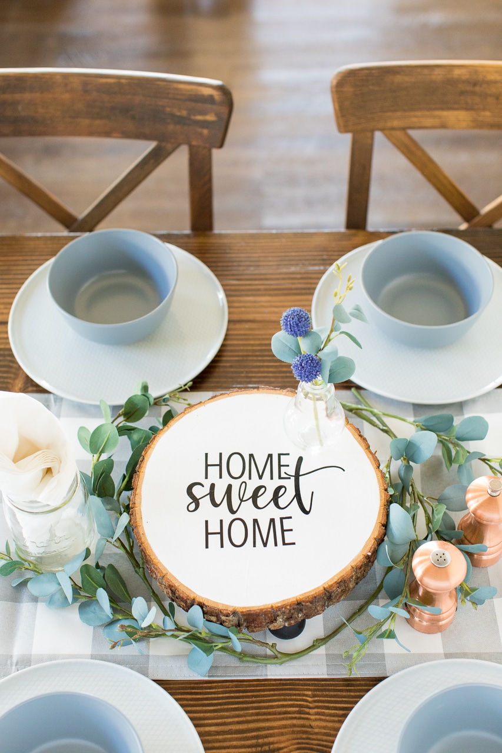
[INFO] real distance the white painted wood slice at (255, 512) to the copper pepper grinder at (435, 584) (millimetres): 206
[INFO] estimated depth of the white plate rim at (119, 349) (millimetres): 1298
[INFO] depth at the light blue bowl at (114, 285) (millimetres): 1350
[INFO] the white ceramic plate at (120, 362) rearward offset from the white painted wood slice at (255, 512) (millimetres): 169
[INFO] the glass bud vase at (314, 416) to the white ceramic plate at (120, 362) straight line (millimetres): 282
